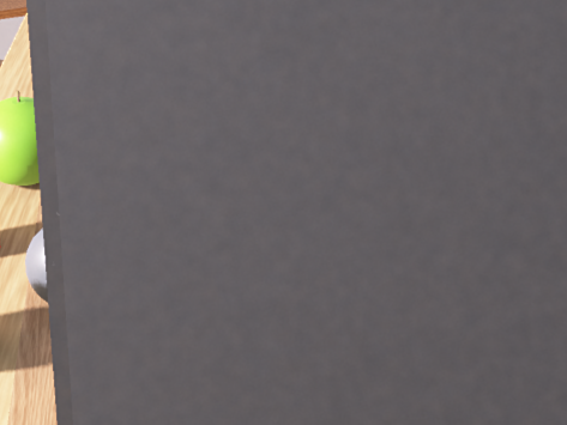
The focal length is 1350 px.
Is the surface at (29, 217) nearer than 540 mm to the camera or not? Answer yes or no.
no
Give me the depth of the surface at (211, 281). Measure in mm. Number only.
532
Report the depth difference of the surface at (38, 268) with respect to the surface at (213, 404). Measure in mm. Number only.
409
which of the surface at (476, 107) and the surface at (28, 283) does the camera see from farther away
surface at (28, 283)
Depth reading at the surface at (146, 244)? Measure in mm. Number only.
538
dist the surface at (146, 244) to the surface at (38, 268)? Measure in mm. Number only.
446
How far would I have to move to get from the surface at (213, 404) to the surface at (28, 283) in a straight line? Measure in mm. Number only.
504
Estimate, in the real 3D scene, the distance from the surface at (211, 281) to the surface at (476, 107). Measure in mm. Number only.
138
